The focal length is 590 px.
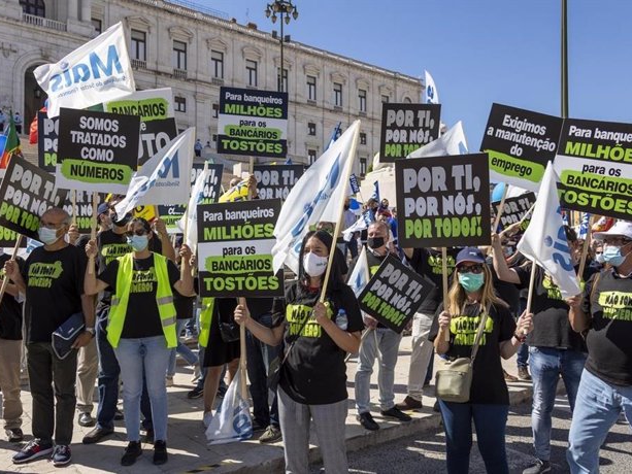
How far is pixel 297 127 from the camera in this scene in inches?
2255

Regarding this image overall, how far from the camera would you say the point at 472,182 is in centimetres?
428

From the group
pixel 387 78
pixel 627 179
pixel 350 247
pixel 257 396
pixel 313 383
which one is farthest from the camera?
pixel 387 78

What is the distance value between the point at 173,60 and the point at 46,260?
47540 millimetres

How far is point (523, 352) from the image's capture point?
7.89 m

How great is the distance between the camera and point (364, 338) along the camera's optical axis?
236 inches

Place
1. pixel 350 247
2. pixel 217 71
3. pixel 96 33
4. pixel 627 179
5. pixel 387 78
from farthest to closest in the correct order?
pixel 387 78, pixel 217 71, pixel 96 33, pixel 350 247, pixel 627 179

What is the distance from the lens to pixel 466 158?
14.1 ft

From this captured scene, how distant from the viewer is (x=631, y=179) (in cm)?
474

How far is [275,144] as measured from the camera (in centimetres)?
844

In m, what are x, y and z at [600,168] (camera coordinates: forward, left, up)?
(4.89, -2.33, 0.56)

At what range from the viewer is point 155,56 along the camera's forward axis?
1879 inches

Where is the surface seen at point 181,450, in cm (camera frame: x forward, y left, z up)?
(515, 116, -186)

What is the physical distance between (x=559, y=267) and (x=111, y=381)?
13.2 ft

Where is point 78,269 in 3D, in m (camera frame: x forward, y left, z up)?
(4.98, 1.99, -0.27)

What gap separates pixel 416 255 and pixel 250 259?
237cm

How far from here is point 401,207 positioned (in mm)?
4375

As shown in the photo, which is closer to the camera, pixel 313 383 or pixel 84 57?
pixel 313 383

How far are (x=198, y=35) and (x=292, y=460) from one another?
51.1m

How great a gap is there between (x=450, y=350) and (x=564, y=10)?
43.6 ft

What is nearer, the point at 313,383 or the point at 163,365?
the point at 313,383

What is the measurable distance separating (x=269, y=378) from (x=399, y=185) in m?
1.67
